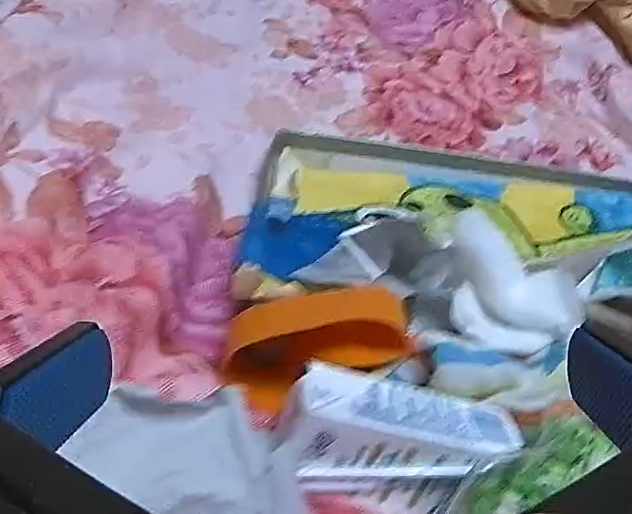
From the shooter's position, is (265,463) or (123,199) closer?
(265,463)

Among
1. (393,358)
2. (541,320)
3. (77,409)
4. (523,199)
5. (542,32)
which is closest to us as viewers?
(77,409)

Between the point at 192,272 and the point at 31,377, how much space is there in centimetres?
31.8

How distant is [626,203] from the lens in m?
0.62

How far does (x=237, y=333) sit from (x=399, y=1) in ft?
1.91

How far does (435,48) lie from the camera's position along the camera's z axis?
778 mm

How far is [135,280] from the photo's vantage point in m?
0.36

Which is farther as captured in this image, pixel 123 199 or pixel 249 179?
pixel 249 179

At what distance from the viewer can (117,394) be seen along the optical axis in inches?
11.25

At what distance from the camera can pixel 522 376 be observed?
0.36m

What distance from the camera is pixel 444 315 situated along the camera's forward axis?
1.268 feet

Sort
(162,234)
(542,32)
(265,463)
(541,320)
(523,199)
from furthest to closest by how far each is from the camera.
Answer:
(542,32) → (523,199) → (162,234) → (541,320) → (265,463)

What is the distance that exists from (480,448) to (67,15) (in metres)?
0.45

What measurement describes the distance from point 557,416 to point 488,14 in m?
0.61

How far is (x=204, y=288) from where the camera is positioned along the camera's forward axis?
431 millimetres

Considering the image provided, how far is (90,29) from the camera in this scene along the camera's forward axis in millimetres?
560

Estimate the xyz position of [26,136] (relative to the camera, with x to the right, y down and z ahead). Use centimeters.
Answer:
(-18.8, -7.3, 42.8)

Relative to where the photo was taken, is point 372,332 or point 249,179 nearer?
point 372,332

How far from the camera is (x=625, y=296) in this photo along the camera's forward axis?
0.39m

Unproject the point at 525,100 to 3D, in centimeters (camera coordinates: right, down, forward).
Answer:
(23.0, -16.9, 74.3)

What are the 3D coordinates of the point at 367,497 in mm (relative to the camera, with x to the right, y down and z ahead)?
(23, 111, 315)

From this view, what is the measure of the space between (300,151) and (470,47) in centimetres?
30.9

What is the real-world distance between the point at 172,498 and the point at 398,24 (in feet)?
2.15
